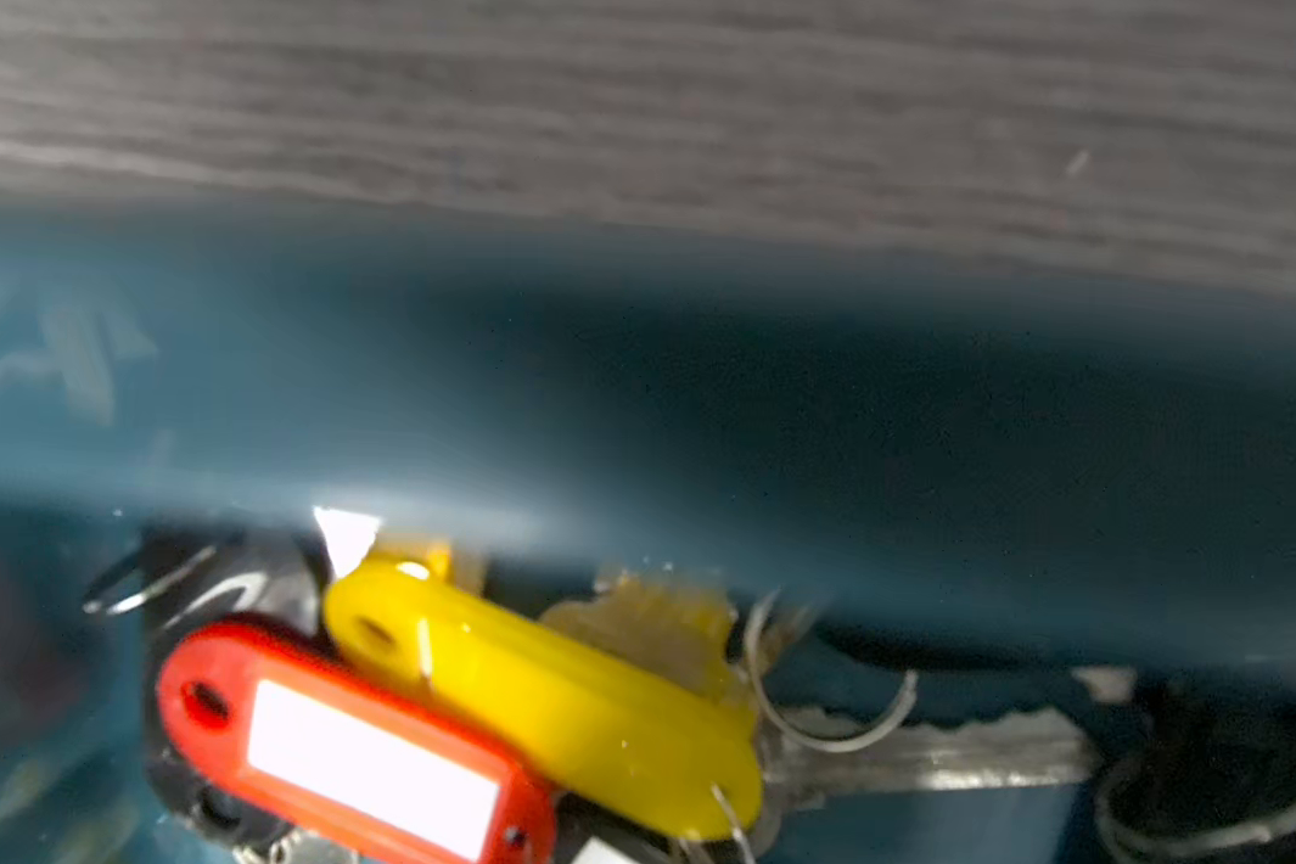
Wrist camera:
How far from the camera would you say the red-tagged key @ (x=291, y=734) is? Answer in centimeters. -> Around 8.5 centimeters
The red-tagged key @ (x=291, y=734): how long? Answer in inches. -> Around 1.8 inches
